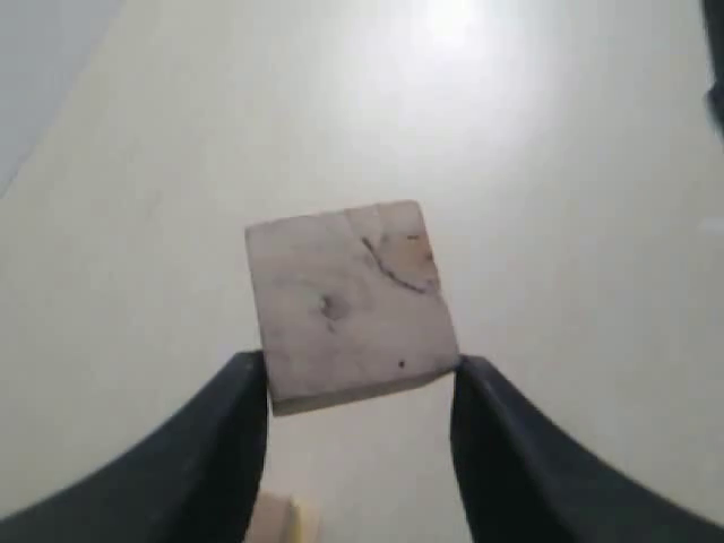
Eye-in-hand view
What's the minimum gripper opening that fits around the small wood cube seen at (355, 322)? 0.038 metres
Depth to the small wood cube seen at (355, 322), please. 0.114 metres
